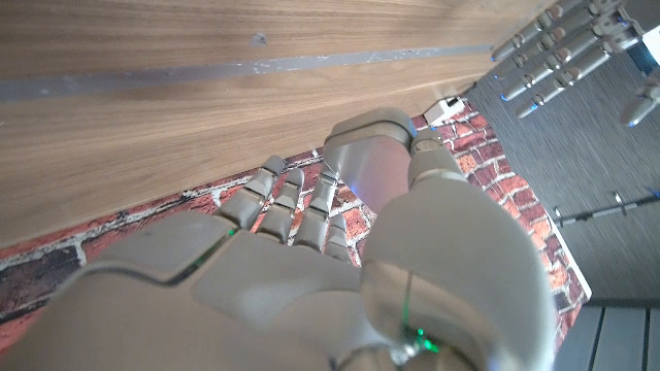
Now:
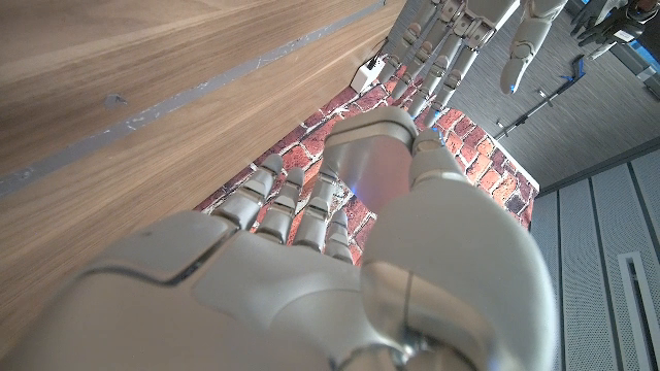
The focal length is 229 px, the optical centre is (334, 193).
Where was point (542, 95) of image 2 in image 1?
[618, 200]
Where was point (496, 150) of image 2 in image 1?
[552, 236]
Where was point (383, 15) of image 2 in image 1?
[483, 59]
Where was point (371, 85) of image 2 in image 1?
[443, 122]
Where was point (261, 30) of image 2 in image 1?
[389, 28]
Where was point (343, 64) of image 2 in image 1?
[426, 92]
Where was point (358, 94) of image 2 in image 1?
[428, 125]
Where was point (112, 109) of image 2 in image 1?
[253, 47]
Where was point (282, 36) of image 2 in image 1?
[400, 41]
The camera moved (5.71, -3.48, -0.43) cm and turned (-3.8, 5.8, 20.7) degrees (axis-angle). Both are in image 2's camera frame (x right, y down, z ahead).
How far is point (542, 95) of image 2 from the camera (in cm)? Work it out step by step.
Match in image 1: (618, 200)
Lens distortion: small, but non-square pixels can throw off triangulation
Depth ≈ 156.7 cm
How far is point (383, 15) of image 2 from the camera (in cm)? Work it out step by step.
Match in image 1: (483, 59)
Lens distortion: small, but non-square pixels can throw off triangulation
Depth ≈ 63.1 cm
